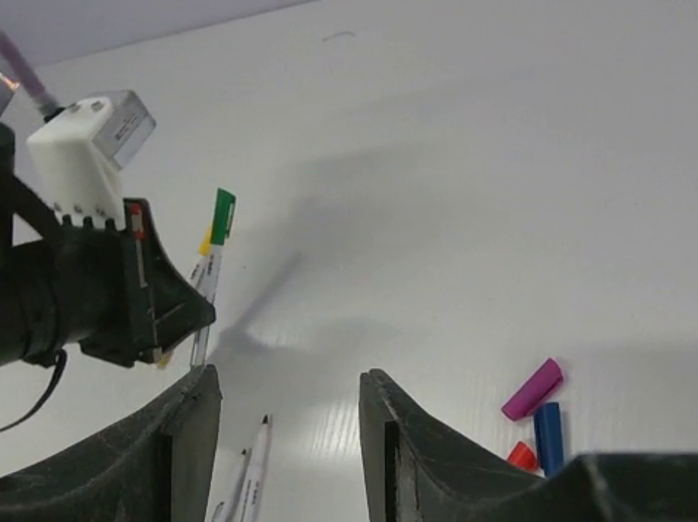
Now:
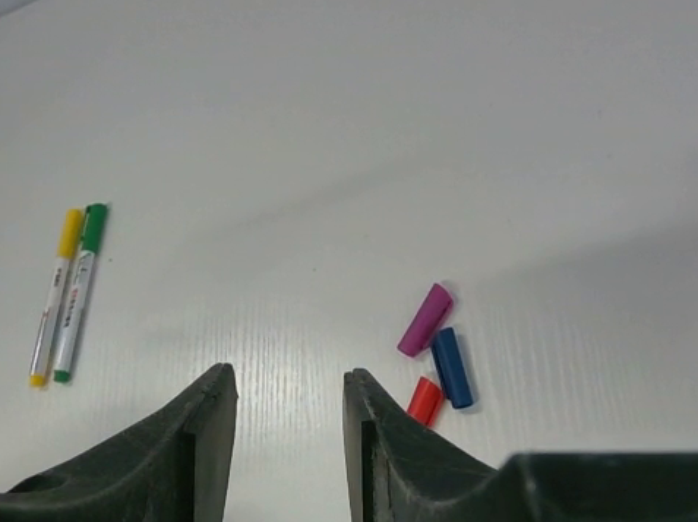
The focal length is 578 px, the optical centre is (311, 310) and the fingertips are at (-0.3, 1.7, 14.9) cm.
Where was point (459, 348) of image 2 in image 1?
[561, 423]
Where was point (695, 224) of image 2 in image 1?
out of view
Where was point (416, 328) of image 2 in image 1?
[522, 395]
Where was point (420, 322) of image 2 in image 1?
[528, 391]
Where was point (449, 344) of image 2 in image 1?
[553, 418]
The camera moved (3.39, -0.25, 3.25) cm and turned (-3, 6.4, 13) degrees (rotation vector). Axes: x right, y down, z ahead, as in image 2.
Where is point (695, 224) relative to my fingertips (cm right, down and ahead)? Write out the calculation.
Same point in image 1: out of view, so can't triangulate
Depth ~ 28.4 cm
Right of the camera ~ 19.2 cm
Down from the camera ~ -4.3 cm
From the fingertips = (right, down, depth) - fingertips = (19.2, -4.3, 28.4) - (-0.3, 1.7, 14.9) = (19.5, -6.0, 13.5) cm
Between the fingers? no
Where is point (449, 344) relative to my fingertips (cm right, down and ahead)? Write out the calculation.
Same point in image 1: (553, 418)
Lens distortion: small
With the camera's turn undone = (553, 418) rotated by (3, -6.4, -13) degrees = (493, 336)
Shift in x = 493 - 449 = 44 px
Pixels from centre = 493 - 311 = 182 px
Depth = (focal length * move right - pixels from centre * move ahead) / shift = (578 * 3.39 - 182 * 3.25) / 44 = (1959.42 - 591.5) / 44 = 1367.92 / 44 = 31.1 cm
Right of the camera = (x - centre x) * depth / focal length = (449 - 311) * 31.1 / 578 = 7.4 cm
Down from the camera = (y - centre y) * depth / focal length = (344 - 310) * 31.1 / 578 = 1.8 cm
From the fingertips = (right, down, depth) - fingertips = (7.4, 1.8, 31.1) - (-0.3, 1.7, 14.9) = (7.7, 0.1, 16.2) cm
Between the fingers? no
